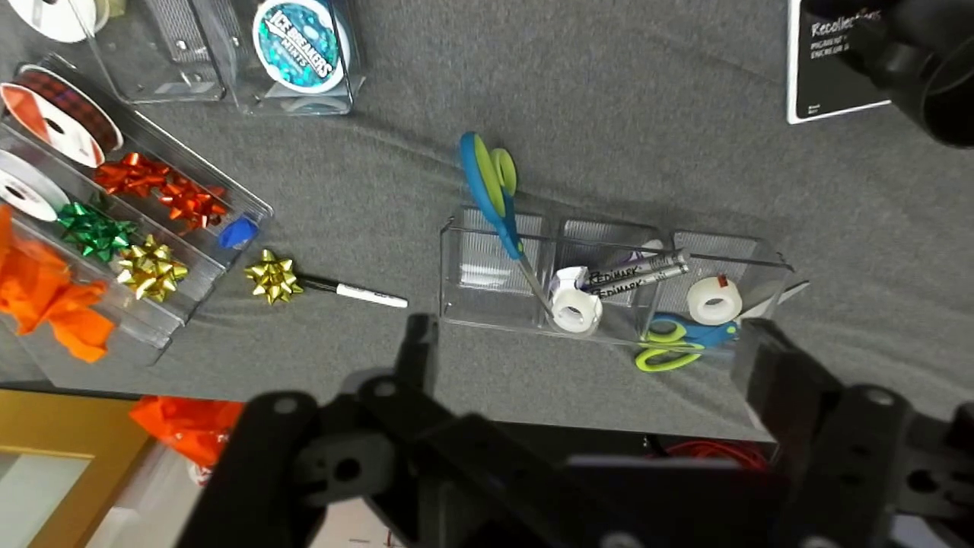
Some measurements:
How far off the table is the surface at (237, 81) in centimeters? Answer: It's 5.6 centimetres up.
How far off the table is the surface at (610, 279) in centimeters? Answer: It's 4.7 centimetres up.
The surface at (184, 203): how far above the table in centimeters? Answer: It's 2.9 centimetres up.
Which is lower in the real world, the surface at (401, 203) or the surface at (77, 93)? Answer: The surface at (401, 203) is lower.
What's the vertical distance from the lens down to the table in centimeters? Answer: The camera is at 49.0 centimetres.
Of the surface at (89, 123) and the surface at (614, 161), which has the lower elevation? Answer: The surface at (614, 161) is lower.
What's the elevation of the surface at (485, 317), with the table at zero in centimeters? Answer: It's 2.5 centimetres up.
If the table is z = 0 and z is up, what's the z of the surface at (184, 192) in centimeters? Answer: It's 2.4 centimetres up.
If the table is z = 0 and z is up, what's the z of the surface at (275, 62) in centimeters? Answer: Its height is 4.7 centimetres.
